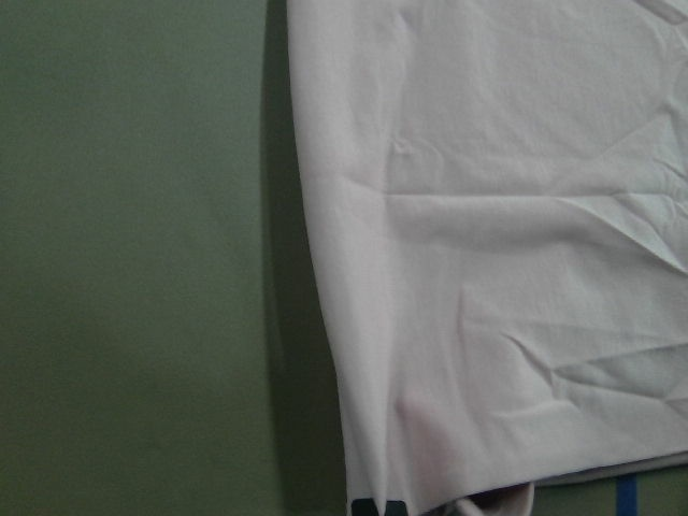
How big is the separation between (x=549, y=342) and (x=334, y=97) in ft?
0.419

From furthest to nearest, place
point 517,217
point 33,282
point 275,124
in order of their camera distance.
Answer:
point 517,217
point 275,124
point 33,282

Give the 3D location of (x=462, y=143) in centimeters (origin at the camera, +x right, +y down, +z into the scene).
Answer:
(4.8, -4.7, 20.1)

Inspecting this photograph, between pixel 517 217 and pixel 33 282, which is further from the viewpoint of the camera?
pixel 517 217

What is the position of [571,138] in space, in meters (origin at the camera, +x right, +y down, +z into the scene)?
(0.098, -0.053, 0.217)

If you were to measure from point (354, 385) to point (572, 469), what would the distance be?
10.6 centimetres

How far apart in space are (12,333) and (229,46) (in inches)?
4.75

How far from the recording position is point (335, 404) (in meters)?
0.177

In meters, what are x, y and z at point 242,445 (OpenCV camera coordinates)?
(-0.034, 0.062, 0.167)

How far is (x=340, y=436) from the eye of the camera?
0.176 m

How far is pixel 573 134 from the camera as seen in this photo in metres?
0.217

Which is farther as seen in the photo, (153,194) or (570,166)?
(570,166)

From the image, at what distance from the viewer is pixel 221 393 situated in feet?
0.550

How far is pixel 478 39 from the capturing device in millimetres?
210

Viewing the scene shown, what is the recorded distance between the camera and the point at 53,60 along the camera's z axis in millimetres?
166

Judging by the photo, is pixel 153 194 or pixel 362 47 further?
pixel 362 47

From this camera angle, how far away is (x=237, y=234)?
17.5cm

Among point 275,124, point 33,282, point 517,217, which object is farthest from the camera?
point 517,217

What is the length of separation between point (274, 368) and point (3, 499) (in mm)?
88

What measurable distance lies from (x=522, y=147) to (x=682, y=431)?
5.56 inches

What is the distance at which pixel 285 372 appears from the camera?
0.174 m

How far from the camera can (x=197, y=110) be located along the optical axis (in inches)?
6.94

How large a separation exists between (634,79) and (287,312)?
193 mm
